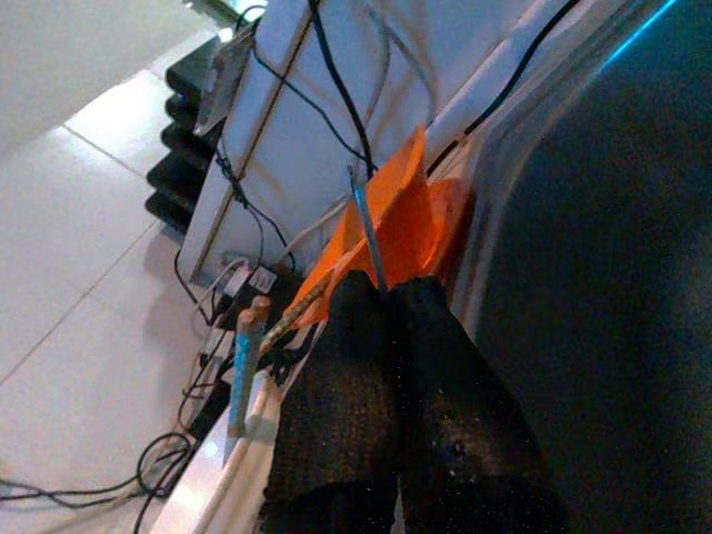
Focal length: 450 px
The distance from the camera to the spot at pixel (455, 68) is 41 centimetres.
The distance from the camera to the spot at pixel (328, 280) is 30 centimetres.
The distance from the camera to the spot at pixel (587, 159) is 30 centimetres.
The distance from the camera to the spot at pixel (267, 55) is 45 centimetres.
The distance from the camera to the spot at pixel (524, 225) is 29 centimetres.
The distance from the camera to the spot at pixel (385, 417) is 6 centimetres.
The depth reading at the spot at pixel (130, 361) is 77 centimetres.
